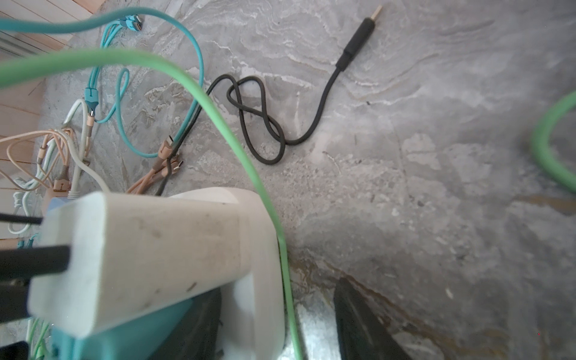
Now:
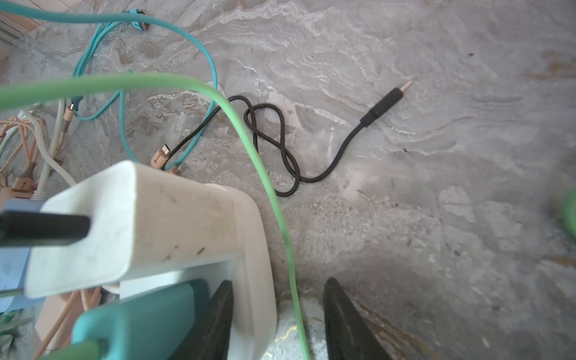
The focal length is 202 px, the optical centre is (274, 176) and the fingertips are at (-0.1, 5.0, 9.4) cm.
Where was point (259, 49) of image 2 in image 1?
[232, 26]
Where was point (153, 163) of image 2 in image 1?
[159, 153]
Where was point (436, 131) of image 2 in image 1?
[399, 77]
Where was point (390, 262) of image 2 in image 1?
[354, 220]
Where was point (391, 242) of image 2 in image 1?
[355, 199]
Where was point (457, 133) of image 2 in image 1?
[422, 75]
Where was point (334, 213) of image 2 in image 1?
[302, 177]
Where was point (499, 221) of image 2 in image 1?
[466, 164]
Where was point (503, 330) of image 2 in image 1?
[468, 279]
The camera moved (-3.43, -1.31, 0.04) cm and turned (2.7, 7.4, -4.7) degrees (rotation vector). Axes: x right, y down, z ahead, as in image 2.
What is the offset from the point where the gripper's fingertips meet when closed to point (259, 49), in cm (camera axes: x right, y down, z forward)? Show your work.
Match in image 1: (232, 26)
Lens distortion: small
Corrected for the turn = (232, 26) rotated by (-2.7, -7.4, 4.7) degrees = (218, 32)
Disparity in x = 218 - 259 = -41 px
Pixels from centre = 218 - 274 = -56 px
Depth = (focal length × move right - pixels from centre × move ahead) / disparity = (202 × (-3.43) - (-56) × 0.04) / (-41) = (-692.86 - (-2.24)) / (-41) = -690.62 / (-41) = 16.8 cm
Right of the camera ≈ -1.2 cm
Down from the camera ≈ -9.8 cm
Offset = (right, down, depth) - fingertips = (-1.2, -9.8, 16.8) - (-0.1, 5.0, 9.4) = (-1.1, -14.8, 7.4) cm
Between the fingers? no
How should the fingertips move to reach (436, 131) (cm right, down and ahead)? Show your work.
Match in image 1: (399, 77)
Lens distortion: small
Corrected for the turn = (399, 77) rotated by (-2.7, -7.4, 4.7) degrees = (370, 103)
Disparity in x = 370 - 436 = -66 px
Pixels from centre = 370 - 274 = 96 px
Depth = (focal length × move right - pixels from centre × move ahead) / disparity = (202 × (-3.43) - 96 × 0.04) / (-66) = (-692.86 - 3.84) / (-66) = -696.7 / (-66) = 10.6 cm
Right of the camera ≈ 8.6 cm
Down from the camera ≈ -2.2 cm
Offset = (right, down, depth) - fingertips = (8.6, -2.2, 10.6) - (-0.1, 5.0, 9.4) = (8.7, -7.2, 1.2) cm
Between the fingers? no
